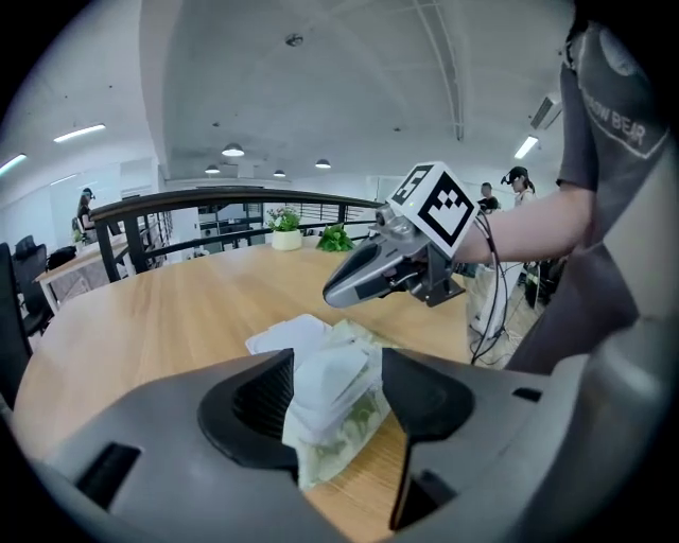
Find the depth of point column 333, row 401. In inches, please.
3.9
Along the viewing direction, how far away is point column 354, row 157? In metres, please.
4.508
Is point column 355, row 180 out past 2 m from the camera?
Yep.
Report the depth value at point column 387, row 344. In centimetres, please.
16.3
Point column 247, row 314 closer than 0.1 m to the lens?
Nope.
